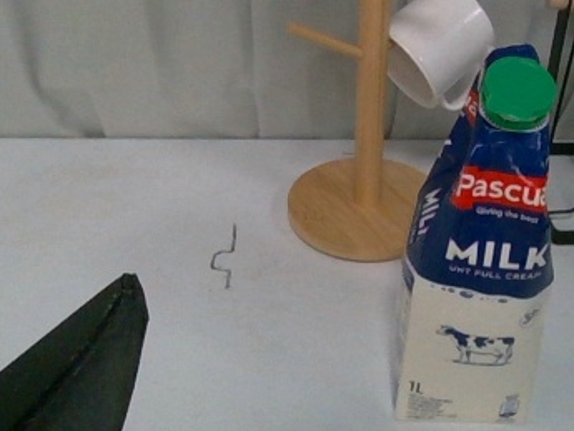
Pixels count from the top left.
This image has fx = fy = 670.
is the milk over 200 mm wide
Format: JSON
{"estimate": false}
